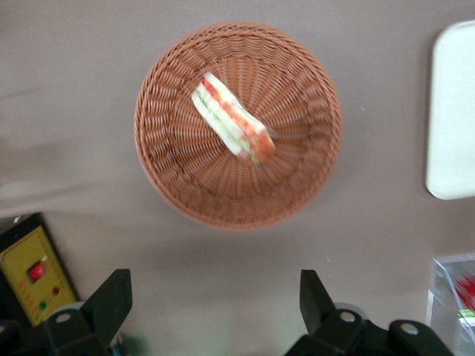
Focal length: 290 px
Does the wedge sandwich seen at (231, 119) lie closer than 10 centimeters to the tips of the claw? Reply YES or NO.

NO

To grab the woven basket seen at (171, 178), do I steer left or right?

I'm going with left.

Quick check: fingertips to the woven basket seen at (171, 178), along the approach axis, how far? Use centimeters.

29.4 centimeters from the fingertips.

